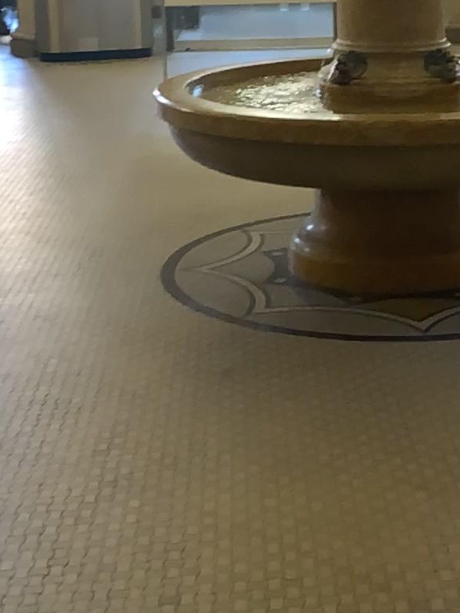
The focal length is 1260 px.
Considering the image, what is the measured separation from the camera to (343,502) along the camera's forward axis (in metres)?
3.33

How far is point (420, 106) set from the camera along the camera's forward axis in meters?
4.53

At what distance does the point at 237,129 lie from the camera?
4.53m

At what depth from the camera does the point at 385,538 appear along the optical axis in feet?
10.3

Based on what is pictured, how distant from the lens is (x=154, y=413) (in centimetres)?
393

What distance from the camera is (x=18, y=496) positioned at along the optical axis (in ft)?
11.3

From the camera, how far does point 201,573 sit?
3.04m

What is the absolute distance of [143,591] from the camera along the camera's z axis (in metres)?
2.98

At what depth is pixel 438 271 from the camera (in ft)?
16.3
